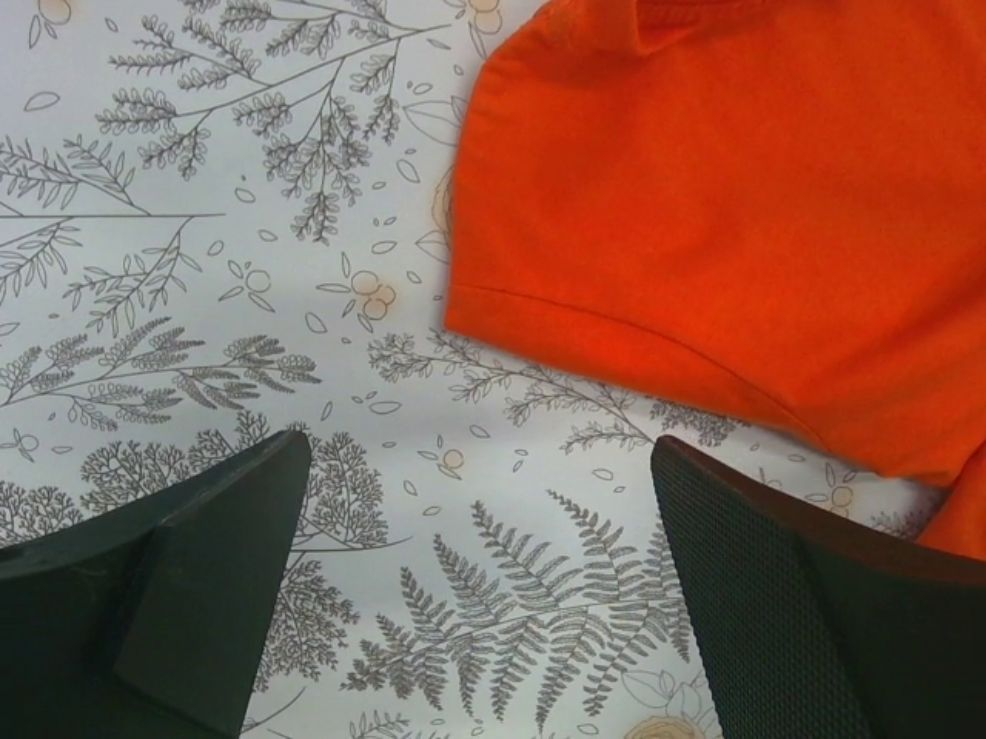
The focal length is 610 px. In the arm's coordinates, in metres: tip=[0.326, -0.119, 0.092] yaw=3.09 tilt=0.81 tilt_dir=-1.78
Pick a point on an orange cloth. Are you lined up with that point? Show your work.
Orange cloth: at (720, 199)
Going straight down, the gripper lands at: (446, 407)
Gap right in the image ≈ 0.092 m
Gap up in the image ≈ 0.074 m
Image right, in the arm's axes = (cos(yaw), sin(yaw)) = (cos(3.09), sin(3.09)) = (-0.999, 0.052)
Image up, in the arm's axes = (-sin(yaw), cos(yaw)) = (-0.052, -0.999)
Move = gap right × image right + gap up × image up = 0.092 × (-0.999, 0.052) + 0.074 × (-0.052, -0.999) = (-0.096, -0.069) m
Goal = tip + move = (0.326, -0.119) + (-0.096, -0.069) = (0.230, -0.188) m
Length of the move = √((-0.096)² + (-0.069)²) = 0.118 m
Lined up (within 0.02 m)? 0.118 ≥ 0.02, so no
